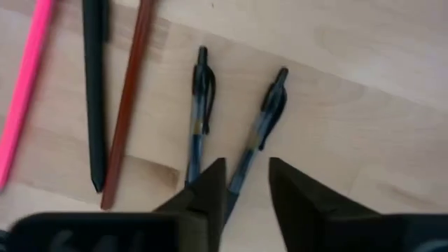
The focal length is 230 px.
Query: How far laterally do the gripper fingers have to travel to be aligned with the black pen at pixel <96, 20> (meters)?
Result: Something like 0.085 meters left.
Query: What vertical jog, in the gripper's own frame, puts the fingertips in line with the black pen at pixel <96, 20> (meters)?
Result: It's 0.067 meters up.
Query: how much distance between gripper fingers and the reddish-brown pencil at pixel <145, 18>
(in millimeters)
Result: 101 millimeters, roughly.
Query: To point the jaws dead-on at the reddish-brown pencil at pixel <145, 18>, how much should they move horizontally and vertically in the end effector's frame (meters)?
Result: Go 0.057 meters left and 0.068 meters up.
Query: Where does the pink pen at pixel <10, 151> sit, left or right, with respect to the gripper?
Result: I'd say left.
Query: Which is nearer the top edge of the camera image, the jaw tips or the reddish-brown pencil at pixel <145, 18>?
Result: The reddish-brown pencil at pixel <145, 18> is nearer the top of the camera image than the jaw tips.
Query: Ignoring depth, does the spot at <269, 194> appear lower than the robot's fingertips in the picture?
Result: Yes.
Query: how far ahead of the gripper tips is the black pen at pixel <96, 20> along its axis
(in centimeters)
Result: 4.8 centimeters ahead.
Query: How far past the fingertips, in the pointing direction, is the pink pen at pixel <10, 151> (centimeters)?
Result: 3.7 centimeters in the pointing direction.
